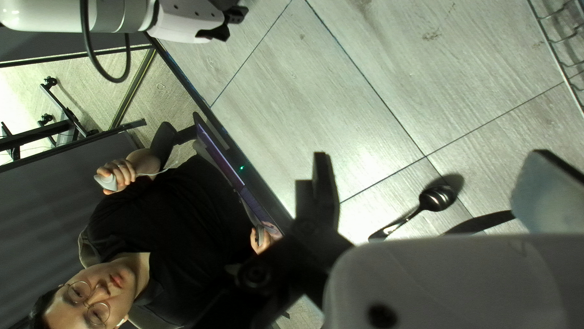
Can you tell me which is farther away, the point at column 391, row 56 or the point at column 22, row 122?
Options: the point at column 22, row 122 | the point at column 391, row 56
the point at column 22, row 122
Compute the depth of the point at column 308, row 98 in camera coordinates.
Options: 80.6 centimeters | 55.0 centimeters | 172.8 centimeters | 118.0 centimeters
55.0 centimeters
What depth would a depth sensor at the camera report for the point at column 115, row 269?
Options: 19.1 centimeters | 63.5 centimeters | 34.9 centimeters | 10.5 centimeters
63.5 centimeters
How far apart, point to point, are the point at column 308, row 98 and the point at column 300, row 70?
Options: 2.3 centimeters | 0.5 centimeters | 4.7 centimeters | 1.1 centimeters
4.7 centimeters
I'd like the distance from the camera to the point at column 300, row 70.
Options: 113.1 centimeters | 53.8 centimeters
53.8 centimeters
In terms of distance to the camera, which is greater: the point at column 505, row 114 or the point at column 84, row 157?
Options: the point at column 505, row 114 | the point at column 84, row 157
the point at column 84, row 157
